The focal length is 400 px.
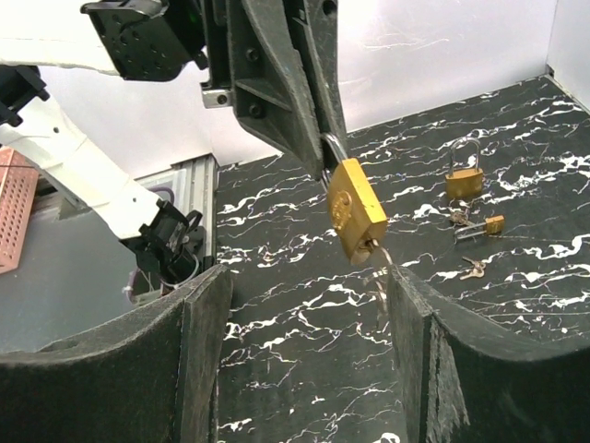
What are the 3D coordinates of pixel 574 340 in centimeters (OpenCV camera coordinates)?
(33.3, 14.1, 44.5)

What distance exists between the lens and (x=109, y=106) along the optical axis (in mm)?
786

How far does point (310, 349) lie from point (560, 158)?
51.0 centimetres

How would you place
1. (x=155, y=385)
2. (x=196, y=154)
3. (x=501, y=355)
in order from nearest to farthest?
(x=501, y=355), (x=155, y=385), (x=196, y=154)

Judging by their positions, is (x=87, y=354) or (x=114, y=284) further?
(x=114, y=284)

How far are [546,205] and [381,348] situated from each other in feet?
1.103

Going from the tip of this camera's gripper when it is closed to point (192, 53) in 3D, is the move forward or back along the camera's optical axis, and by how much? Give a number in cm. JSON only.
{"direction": "forward", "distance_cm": 14.7}

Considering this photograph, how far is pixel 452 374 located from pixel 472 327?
1.4 centimetres

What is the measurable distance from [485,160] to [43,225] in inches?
35.39

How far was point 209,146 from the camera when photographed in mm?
874

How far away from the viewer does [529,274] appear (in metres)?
0.514

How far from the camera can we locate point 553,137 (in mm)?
661

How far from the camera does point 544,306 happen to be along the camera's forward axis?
0.480m

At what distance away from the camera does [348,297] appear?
0.571 metres

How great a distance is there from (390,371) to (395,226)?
0.233m

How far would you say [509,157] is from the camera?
2.158 feet

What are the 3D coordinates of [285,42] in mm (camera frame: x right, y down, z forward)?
(-4, -82, 185)

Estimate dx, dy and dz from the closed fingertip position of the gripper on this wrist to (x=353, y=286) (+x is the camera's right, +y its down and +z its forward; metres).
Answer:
(0.082, 0.076, 0.431)

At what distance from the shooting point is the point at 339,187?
165 mm

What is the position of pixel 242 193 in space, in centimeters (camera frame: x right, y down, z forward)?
(-9.9, -5.4, 78.4)

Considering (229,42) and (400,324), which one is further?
(229,42)

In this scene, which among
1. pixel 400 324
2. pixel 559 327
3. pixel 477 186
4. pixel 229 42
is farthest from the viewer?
pixel 477 186

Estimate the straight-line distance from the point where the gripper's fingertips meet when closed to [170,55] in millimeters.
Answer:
228

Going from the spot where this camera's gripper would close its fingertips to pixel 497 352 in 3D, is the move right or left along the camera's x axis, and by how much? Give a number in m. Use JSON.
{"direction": "right", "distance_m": 0.029}

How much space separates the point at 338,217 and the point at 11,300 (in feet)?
2.677

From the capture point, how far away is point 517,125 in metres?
0.702
